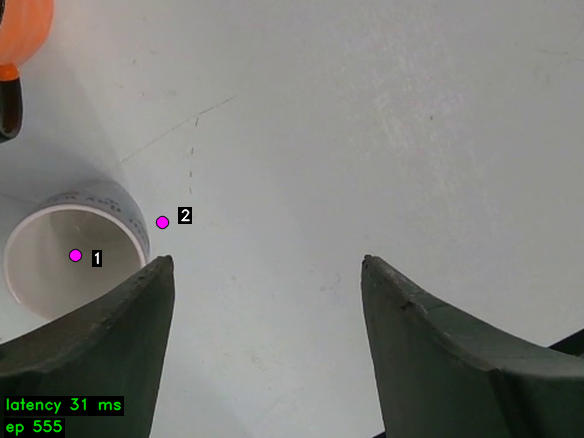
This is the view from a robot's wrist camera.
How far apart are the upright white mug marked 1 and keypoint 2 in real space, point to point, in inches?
2.3 inches.
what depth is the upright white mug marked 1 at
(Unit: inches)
11.5 inches.
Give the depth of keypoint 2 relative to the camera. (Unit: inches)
12.7 inches.
